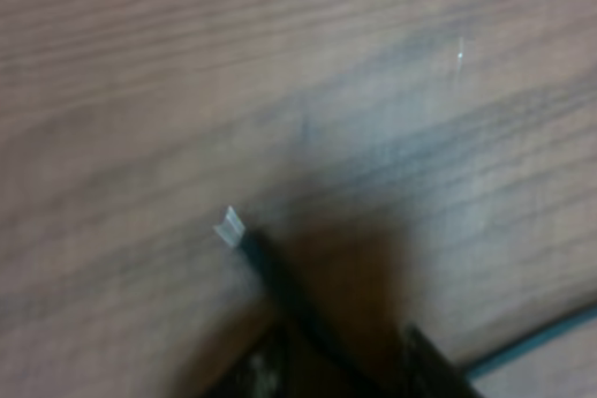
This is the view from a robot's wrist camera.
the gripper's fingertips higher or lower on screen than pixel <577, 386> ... higher
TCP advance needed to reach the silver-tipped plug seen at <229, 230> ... 1.8 centimetres
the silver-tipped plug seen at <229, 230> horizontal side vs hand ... left
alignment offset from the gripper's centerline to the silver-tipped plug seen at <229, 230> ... 3.1 centimetres left, 2.2 centimetres up
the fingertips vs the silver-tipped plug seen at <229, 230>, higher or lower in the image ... lower
